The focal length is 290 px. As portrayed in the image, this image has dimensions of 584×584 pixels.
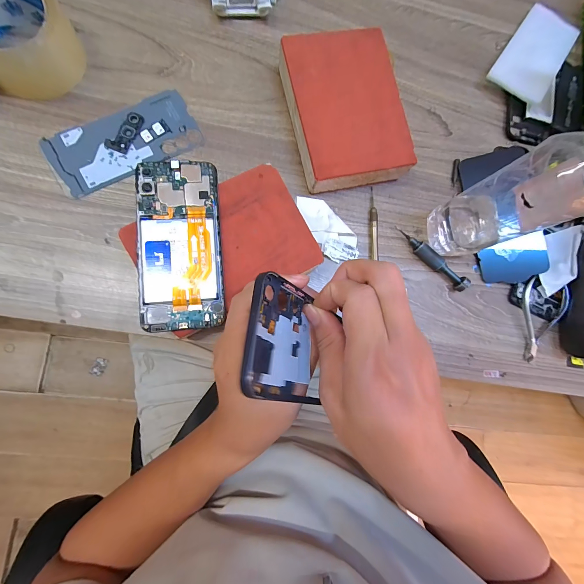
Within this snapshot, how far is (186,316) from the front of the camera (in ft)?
0.84

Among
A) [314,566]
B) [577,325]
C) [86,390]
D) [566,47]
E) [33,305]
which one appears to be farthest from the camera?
[86,390]

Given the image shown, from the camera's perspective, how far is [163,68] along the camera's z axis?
1.050 ft

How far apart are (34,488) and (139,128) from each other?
3.936ft

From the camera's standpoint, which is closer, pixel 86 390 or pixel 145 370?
pixel 145 370

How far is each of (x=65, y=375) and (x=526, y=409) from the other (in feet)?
5.67

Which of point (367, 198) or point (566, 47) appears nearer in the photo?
point (367, 198)

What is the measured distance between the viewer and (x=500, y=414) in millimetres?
1138

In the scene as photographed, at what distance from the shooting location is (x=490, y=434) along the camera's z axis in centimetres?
112.0

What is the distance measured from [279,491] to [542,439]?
1463 millimetres

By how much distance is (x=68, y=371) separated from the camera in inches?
36.62

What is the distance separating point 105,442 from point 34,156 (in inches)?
37.23

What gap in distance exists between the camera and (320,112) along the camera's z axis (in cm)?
29.4

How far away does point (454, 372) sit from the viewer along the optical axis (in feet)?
1.08

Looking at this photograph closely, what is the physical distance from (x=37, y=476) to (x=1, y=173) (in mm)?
1066

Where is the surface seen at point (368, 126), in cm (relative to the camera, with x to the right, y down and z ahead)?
(8.1, -17.4, 30.1)

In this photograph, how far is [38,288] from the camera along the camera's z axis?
28.2 centimetres

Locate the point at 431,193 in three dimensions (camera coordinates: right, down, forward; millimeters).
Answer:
(170, -120, 347)

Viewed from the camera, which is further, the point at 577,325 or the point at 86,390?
the point at 86,390

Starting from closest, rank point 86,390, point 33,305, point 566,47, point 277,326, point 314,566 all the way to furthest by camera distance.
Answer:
point 277,326 < point 314,566 < point 33,305 < point 566,47 < point 86,390

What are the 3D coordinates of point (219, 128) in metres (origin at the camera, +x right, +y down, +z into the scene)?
(-0.082, -0.184, 0.322)

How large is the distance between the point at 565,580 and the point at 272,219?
0.43 m

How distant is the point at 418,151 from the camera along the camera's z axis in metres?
0.35
